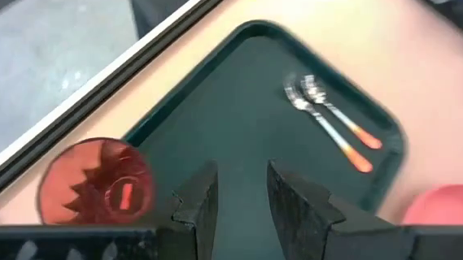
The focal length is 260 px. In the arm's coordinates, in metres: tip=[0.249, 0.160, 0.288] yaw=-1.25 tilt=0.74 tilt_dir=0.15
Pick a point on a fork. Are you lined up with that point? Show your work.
Fork: at (301, 104)
Spot straight below the gripper: (196, 212)
Gap right in the image: about 0.174 m
Gap up in the image: about 0.178 m
Image right, in the arm's axes = (cos(yaw), sin(yaw)) = (cos(-1.25), sin(-1.25)) = (0.315, -0.949)
Image up, in the arm's axes = (-sin(yaw), cos(yaw)) = (0.949, 0.315)
Move = gap right * image right + gap up * image up = 0.174 * (0.315, -0.949) + 0.178 * (0.949, 0.315) = (0.224, -0.109) m
Target = tip + move = (0.249, 0.160) + (0.224, -0.109) = (0.473, 0.051) m
Distance to move = sqrt(0.224^2 + (-0.109)^2) = 0.249 m
Lined up (within 0.02 m)? 0.249 >= 0.02, so no
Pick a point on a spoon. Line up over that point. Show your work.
Spoon: at (313, 92)
Spot straight below the gripper: (196, 212)
Gap right in the image: about 0.194 m
Gap up in the image: about 0.198 m
Image right, in the arm's axes = (cos(yaw), sin(yaw)) = (cos(-1.25), sin(-1.25)) = (0.315, -0.949)
Image up, in the arm's axes = (-sin(yaw), cos(yaw)) = (0.949, 0.315)
Move = gap right * image right + gap up * image up = 0.194 * (0.315, -0.949) + 0.198 * (0.949, 0.315) = (0.249, -0.122) m
Target = tip + move = (0.249, 0.160) + (0.249, -0.122) = (0.498, 0.038) m
Distance to move = sqrt(0.249^2 + (-0.122)^2) = 0.277 m
Lined up to begin with (within 0.02 m)? 0.277 >= 0.02, so no
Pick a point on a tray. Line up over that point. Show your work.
Tray: at (225, 119)
Spot straight below the gripper: (196, 212)
Gap right in the image: about 0.045 m
Gap up in the image: about 0.152 m
Image right, in the arm's axes = (cos(yaw), sin(yaw)) = (cos(-1.25), sin(-1.25)) = (0.315, -0.949)
Image up, in the arm's axes = (-sin(yaw), cos(yaw)) = (0.949, 0.315)
Move = gap right * image right + gap up * image up = 0.045 * (0.315, -0.949) + 0.152 * (0.949, 0.315) = (0.158, 0.005) m
Target = tip + move = (0.249, 0.160) + (0.158, 0.005) = (0.407, 0.165) m
Distance to move = sqrt(0.158^2 + 0.005^2) = 0.158 m
Lined up to begin with (within 0.02 m)? 0.158 >= 0.02, so no
